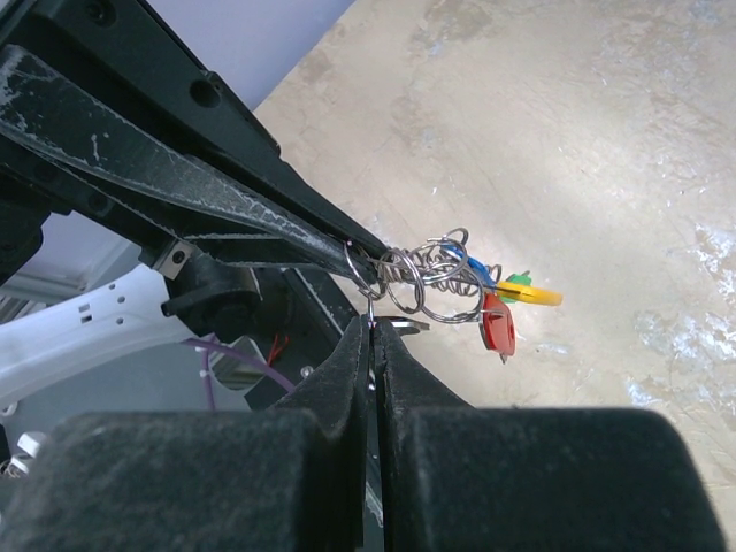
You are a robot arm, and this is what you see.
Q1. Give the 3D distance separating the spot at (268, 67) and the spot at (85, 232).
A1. Approx. 344 mm.

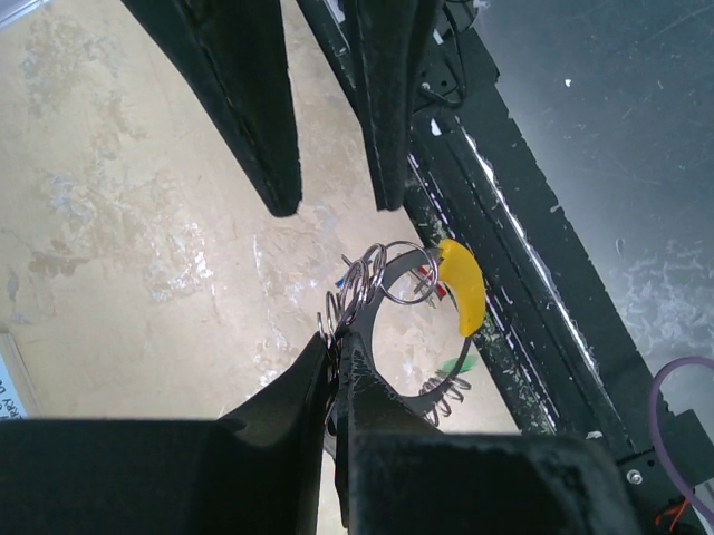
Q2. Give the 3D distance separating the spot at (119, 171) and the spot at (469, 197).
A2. Approx. 395 mm.

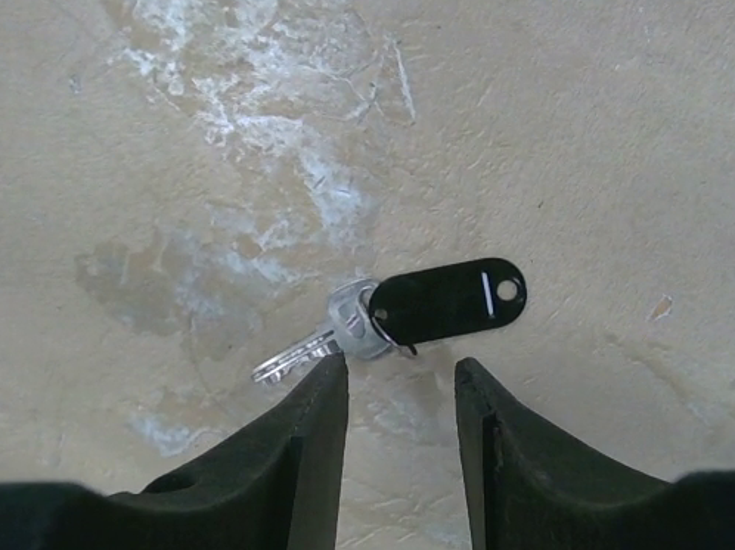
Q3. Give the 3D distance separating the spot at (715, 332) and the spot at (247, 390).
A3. Approx. 150 mm.

